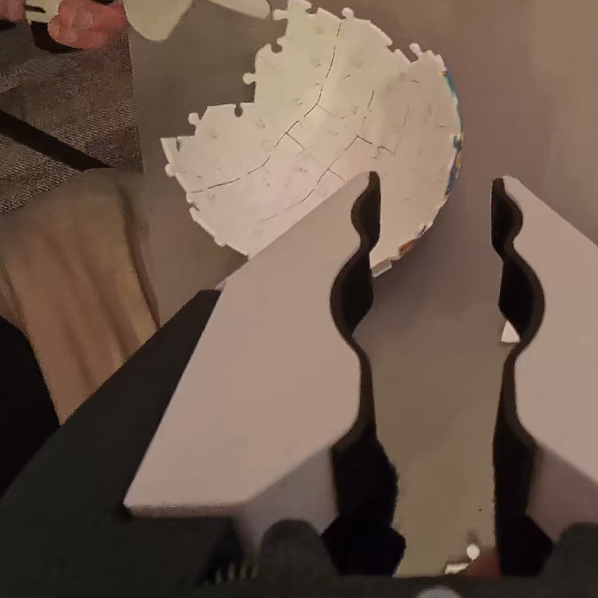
The half-built puzzle ball at pixel column 324, row 136 lies at roughly 11.9 inches from the camera.
The spot at column 502, row 15 has a depth from the camera of 11.5 inches.
Depth-wise, of the spot at column 65, row 277 and the spot at column 359, row 263, the nearer is the spot at column 359, row 263.
In this image, the depth of the spot at column 351, row 261 is roughly 4.0 inches.
The distance from the spot at column 65, row 277 to the half-built puzzle ball at pixel column 324, row 136 is 7.9 inches.
